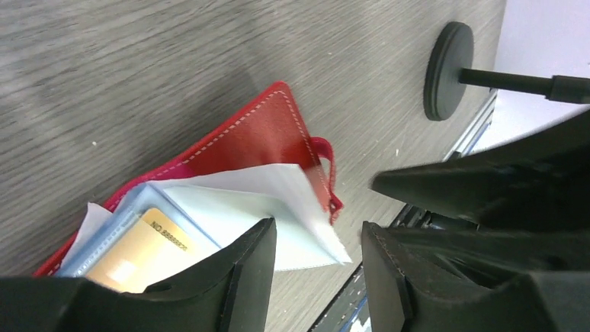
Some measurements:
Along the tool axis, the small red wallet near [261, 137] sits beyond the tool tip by 3 centimetres.
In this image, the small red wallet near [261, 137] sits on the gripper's left.
